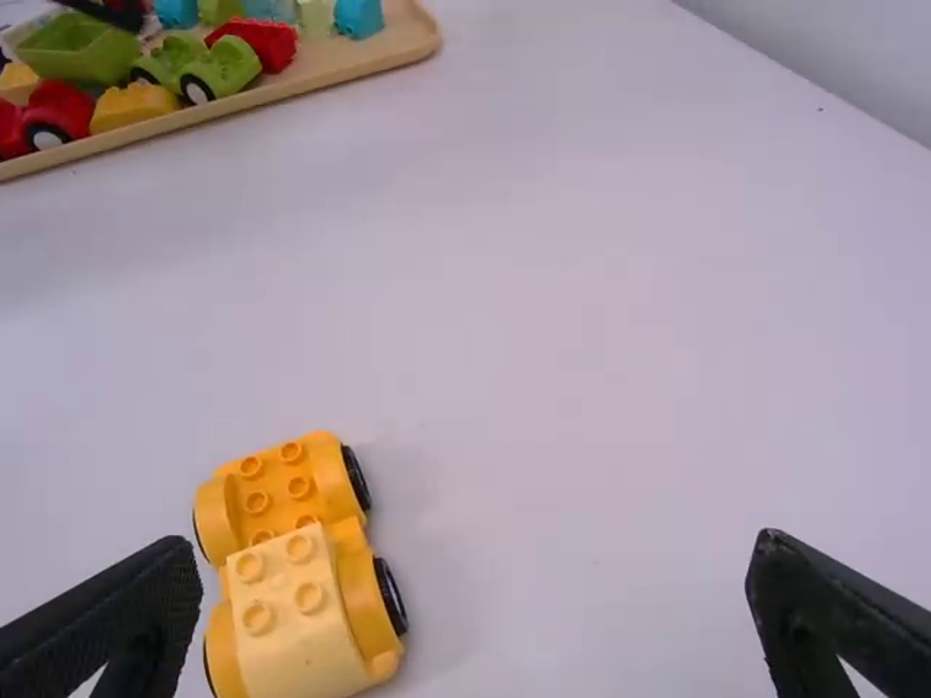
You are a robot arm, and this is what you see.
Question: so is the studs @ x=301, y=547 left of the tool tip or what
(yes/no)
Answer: yes

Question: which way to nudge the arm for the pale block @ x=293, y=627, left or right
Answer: left

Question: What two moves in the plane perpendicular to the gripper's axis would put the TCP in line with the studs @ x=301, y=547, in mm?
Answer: left 54 mm; down 62 mm

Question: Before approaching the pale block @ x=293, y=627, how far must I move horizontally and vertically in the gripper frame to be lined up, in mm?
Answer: left 53 mm; down 73 mm

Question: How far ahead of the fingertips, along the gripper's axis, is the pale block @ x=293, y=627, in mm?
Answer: 46 mm

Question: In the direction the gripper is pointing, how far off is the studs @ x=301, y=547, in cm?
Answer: 6.7 cm

